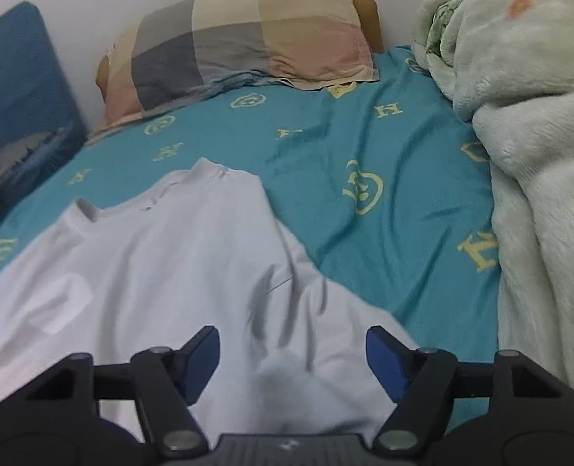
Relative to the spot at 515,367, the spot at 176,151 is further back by 19.7 inches.
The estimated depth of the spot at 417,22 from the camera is 24.2 inches.
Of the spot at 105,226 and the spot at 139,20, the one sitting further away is the spot at 139,20.
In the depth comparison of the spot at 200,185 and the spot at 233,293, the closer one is the spot at 233,293.
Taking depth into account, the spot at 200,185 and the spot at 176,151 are 7.6 inches apart.
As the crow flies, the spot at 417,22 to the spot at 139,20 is 29.8 inches.
